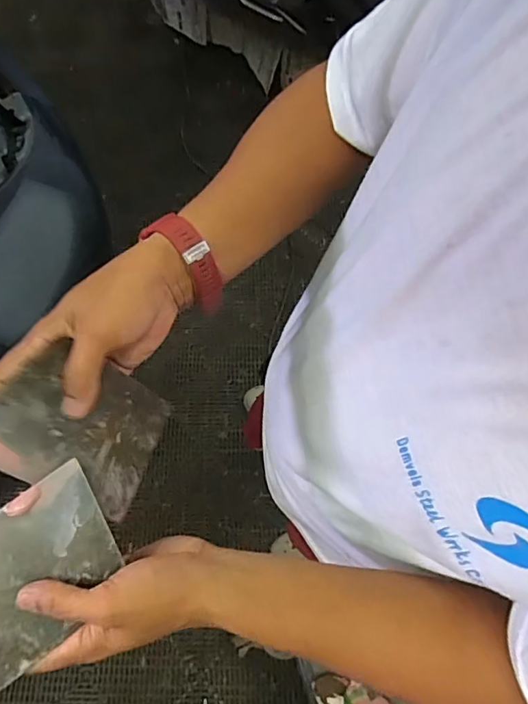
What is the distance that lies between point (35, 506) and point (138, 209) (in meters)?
1.652

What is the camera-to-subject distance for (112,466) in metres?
0.387

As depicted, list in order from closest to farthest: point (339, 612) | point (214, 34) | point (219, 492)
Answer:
1. point (339, 612)
2. point (219, 492)
3. point (214, 34)

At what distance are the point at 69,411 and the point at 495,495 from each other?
26.4cm

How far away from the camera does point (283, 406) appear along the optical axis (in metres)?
0.469

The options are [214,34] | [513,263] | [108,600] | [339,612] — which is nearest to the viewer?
[513,263]

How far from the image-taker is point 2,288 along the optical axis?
0.995 m

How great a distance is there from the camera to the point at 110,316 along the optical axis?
1.090 feet

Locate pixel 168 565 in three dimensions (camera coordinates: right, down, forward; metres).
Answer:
(-0.067, 0.148, 0.352)

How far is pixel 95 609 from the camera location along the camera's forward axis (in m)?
0.320

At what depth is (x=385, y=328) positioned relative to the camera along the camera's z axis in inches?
12.64

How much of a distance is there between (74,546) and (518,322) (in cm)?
31.1

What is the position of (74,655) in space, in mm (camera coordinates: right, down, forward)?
(-129, 206, 339)

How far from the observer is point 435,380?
285mm

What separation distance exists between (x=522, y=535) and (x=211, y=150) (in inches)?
78.99

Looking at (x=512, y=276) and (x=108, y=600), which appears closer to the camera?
(x=512, y=276)

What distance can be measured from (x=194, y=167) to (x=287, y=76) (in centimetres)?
50.4

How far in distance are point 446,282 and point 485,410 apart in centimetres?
6.7

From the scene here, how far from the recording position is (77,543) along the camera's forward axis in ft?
1.160

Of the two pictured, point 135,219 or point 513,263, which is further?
point 135,219

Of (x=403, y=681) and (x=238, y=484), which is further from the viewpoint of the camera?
(x=238, y=484)

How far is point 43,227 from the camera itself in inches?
39.06

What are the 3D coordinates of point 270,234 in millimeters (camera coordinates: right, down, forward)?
(4, -95, 416)
